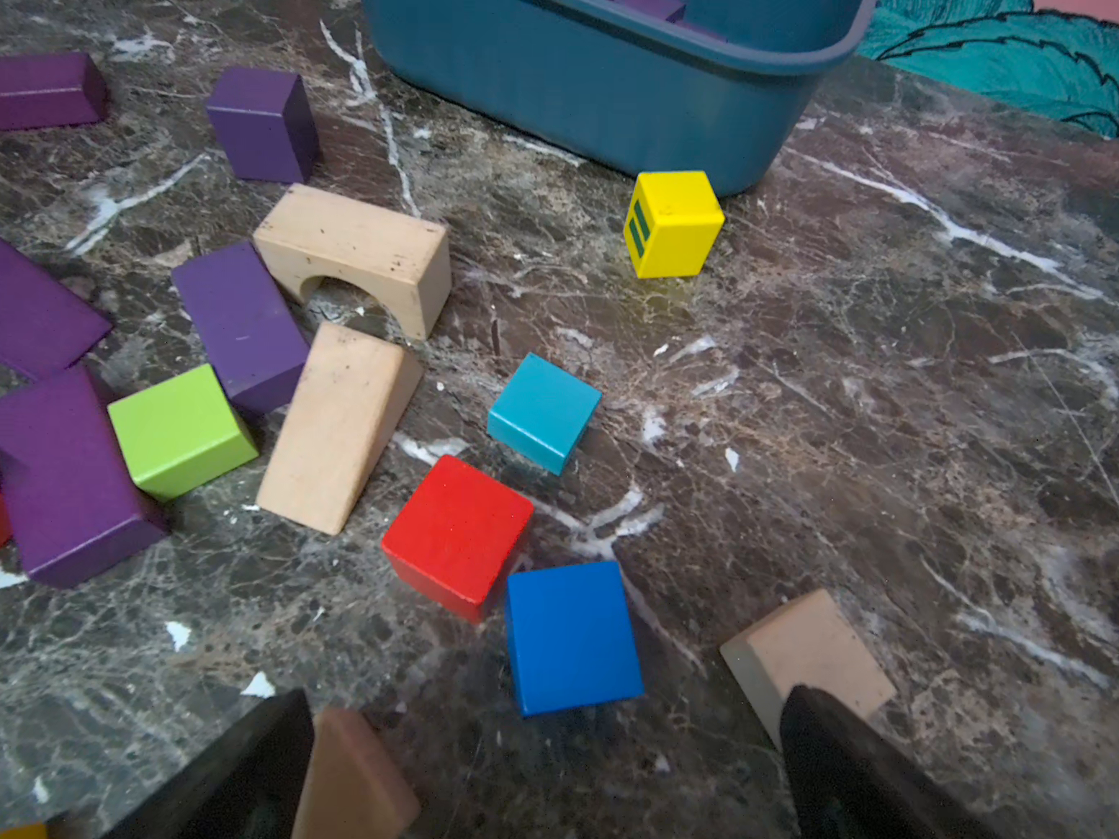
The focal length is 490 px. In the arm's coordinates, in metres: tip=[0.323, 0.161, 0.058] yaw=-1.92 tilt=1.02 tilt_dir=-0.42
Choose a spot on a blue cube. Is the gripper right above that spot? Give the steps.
Blue cube: at (571, 635)
Spot straight below the gripper: (523, 733)
Error right in the image ≈ 0.008 m
Error up in the image ≈ 0.018 m
Image right, in the arm's axes = (cos(yaw), sin(yaw)) = (cos(-1.92), sin(-1.92)) = (-0.342, -0.940)
Image up, in the arm's axes = (-sin(yaw), cos(yaw)) = (0.940, -0.342)
Move = error right × image right + error up × image up = 0.008 × (-0.342, -0.940) + 0.018 × (0.940, -0.342) = (0.014, -0.014) m
Target = tip + move = (0.323, 0.161) + (0.014, -0.014) = (0.337, 0.147) m
Distance to move = √(0.014² + (-0.014)²) = 0.01980 m
Lined up (within 0.02 m)? 0.01980 < 0.02, so yes
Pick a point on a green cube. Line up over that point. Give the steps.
Green cube: at (178, 430)
Spot straight below the gripper: (523, 733)
Error right in the image ≈ -0.109 m
Error up in the image ≈ 0.073 m
Image right, in the arm's axes = (cos(yaw), sin(yaw)) = (cos(-1.92), sin(-1.92)) = (-0.342, -0.940)
Image up, in the arm's axes = (-sin(yaw), cos(yaw)) = (0.940, -0.342)
Move = error right × image right + error up × image up = -0.109 × (-0.342, -0.940) + 0.073 × (0.940, -0.342) = (0.106, 0.077) m
Target = tip + move = (0.323, 0.161) + (0.106, 0.077) = (0.429, 0.238) m
Distance to move = √(0.106² + 0.077²) = 0.131 m
Lined up already (within 0.02 m)? 0.131 ≥ 0.02, so no
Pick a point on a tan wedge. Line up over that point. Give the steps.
Tan wedge: at (340, 426)
Spot straight below the gripper: (523, 733)
Error right in the image ≈ -0.061 m
Error up in the image ≈ 0.078 m
Image right, in the arm's axes = (cos(yaw), sin(yaw)) = (cos(-1.92), sin(-1.92)) = (-0.342, -0.940)
Image up, in the arm's axes = (-sin(yaw), cos(yaw)) = (0.940, -0.342)
Move = error right × image right + error up × image up = -0.061 × (-0.342, -0.940) + 0.078 × (0.940, -0.342) = (0.094, 0.031) m
Target = tip + move = (0.323, 0.161) + (0.094, 0.031) = (0.417, 0.192) m
Distance to move = √(0.094² + 0.031²) = 0.099 m
Lined up already (within 0.02 m)? 0.099 ≥ 0.02, so no
